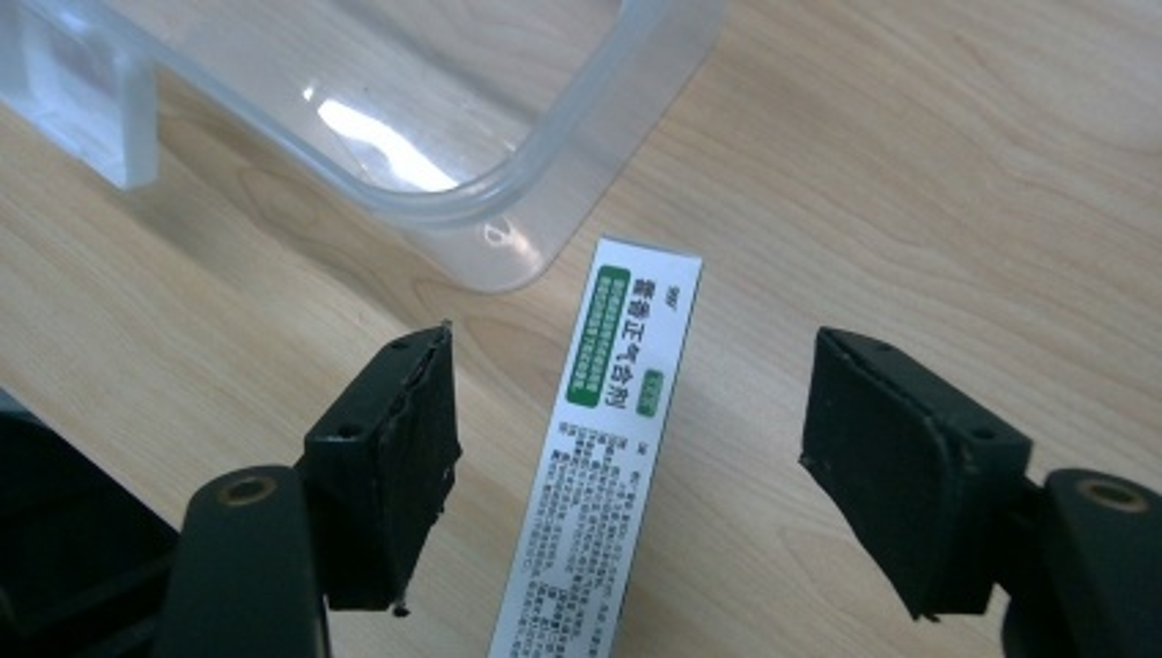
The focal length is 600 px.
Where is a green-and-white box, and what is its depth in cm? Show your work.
Location: (604, 453)
Opposite edges: (543, 444), (649, 471)
Size in pixels = sqrt((649 - 543)^2 + (471 - 444)^2) = 109 px
Actual size: about 2.6 cm
Depth = focal length * actual size / size in pixels = 600 * 2.6 / 109 = 14.3 cm
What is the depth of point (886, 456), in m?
0.08
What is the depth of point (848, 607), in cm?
22.2
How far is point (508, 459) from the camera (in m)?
0.24
